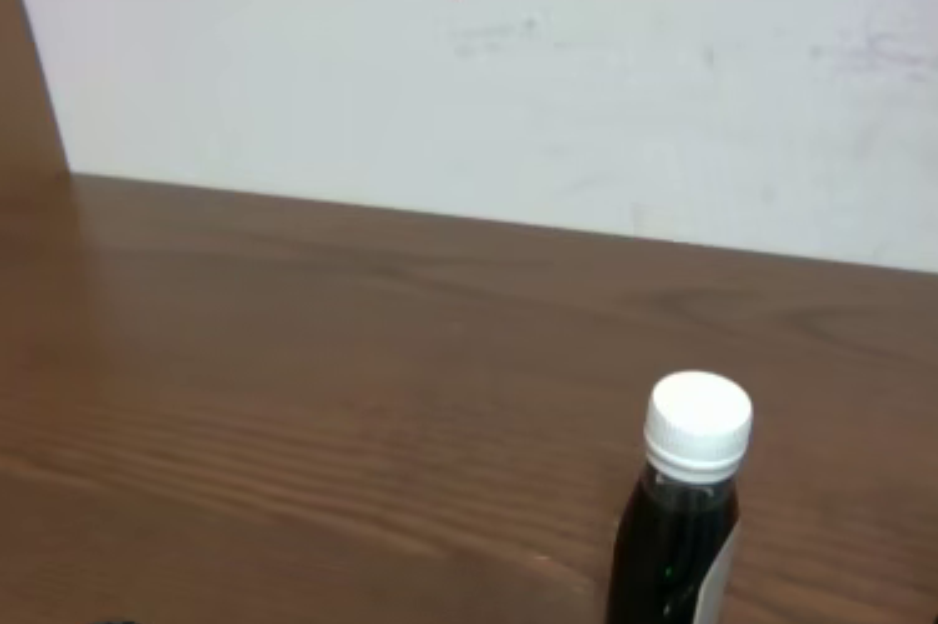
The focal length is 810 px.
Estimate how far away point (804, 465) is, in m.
0.39
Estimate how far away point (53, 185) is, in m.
0.68
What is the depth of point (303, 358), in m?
0.46
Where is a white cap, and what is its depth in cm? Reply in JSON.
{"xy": [699, 408], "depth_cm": 23.0}
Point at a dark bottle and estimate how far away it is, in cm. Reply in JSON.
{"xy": [682, 510], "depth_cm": 23.8}
